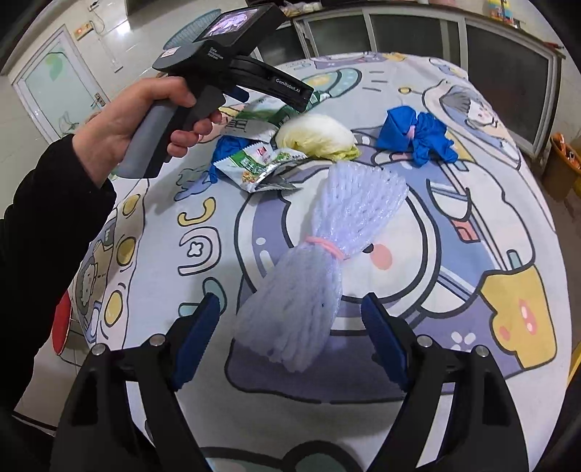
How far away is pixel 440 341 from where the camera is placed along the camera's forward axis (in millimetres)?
97

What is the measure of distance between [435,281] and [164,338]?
15.1 cm

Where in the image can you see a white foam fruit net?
(320, 254)

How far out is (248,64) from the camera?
0.147 metres

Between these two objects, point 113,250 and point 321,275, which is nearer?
point 321,275

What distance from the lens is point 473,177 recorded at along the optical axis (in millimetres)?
149

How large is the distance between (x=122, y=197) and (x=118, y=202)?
0.57 inches

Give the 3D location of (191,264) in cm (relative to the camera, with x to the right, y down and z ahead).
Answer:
(-8.9, 2.6, 18.7)

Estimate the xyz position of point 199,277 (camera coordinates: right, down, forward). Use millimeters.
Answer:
(-78, 35, 177)

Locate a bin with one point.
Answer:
(560, 163)

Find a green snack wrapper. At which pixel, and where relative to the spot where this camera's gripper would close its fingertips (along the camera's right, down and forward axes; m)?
[258,165], offset (-0.034, -0.107, 0.085)

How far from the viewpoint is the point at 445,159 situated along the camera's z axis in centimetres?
16.3

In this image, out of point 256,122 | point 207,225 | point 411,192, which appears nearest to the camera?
point 411,192

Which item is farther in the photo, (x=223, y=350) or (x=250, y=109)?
(x=250, y=109)

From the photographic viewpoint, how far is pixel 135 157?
147 mm

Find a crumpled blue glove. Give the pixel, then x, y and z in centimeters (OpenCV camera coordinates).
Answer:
(414,139), at (11.8, -9.1, 17.4)

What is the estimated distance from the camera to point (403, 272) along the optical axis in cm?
13.1

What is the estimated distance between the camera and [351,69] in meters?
0.365

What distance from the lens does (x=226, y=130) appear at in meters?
0.264

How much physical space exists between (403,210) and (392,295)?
69 mm

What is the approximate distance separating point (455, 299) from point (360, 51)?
1.611 metres
